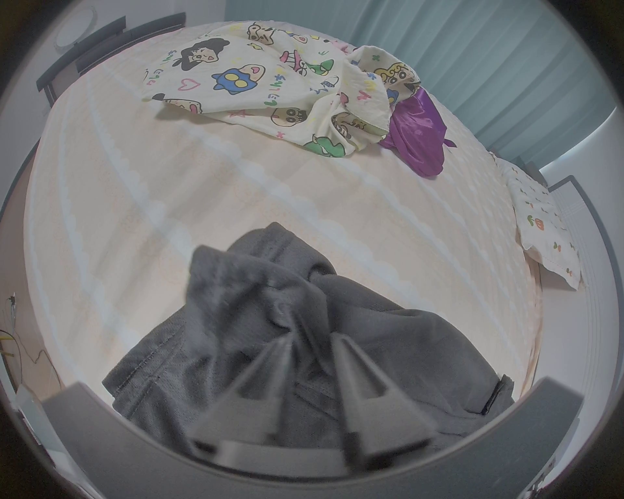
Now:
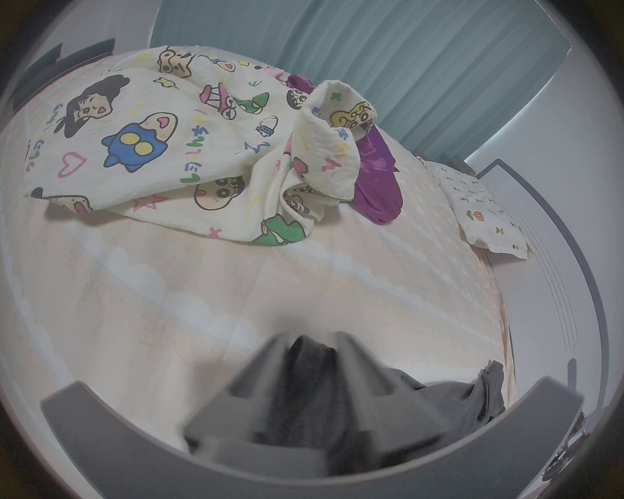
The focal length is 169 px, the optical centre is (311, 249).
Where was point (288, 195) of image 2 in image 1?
[335, 120]
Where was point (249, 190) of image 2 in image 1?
[308, 116]
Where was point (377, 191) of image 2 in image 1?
[418, 142]
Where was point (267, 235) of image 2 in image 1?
[316, 144]
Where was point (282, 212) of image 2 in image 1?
[331, 136]
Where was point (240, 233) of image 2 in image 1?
[297, 138]
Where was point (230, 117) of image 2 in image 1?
[302, 74]
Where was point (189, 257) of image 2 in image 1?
[260, 145]
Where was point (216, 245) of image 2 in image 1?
[280, 143]
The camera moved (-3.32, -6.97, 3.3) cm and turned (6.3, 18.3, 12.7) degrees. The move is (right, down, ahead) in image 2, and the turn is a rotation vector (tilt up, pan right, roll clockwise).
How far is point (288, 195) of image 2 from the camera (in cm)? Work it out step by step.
In image 1: (335, 120)
Lens distortion: too large to triangulate
Depth by eye ≈ 11.7 cm
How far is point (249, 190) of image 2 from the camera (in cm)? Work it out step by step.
In image 1: (308, 116)
Lens distortion: too large to triangulate
Depth by eye ≈ 11.6 cm
